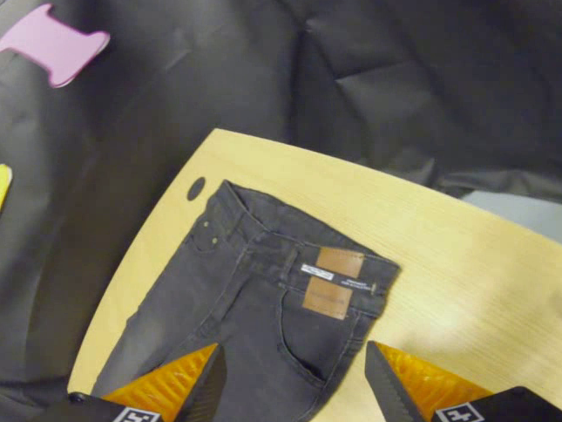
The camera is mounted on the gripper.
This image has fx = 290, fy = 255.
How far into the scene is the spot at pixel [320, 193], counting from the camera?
Somewhere near 31.7cm.
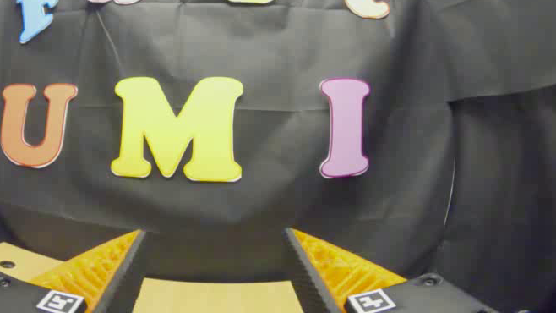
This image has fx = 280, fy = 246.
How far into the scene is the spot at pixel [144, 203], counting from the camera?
Somewhere near 63.7cm.
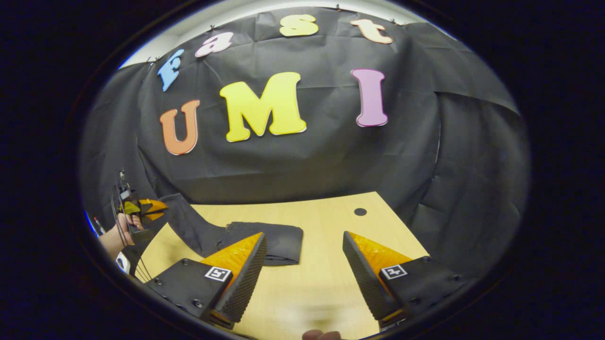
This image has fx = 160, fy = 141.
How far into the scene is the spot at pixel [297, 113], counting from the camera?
Somewhere near 57.3cm.
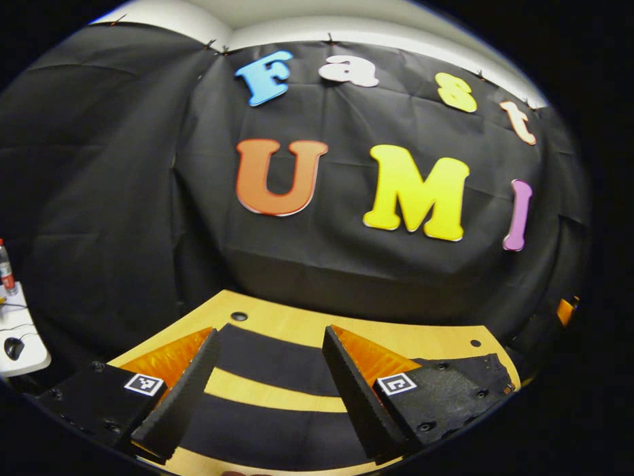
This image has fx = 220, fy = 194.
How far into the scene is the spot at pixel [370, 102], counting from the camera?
Somewhere near 61.4cm.
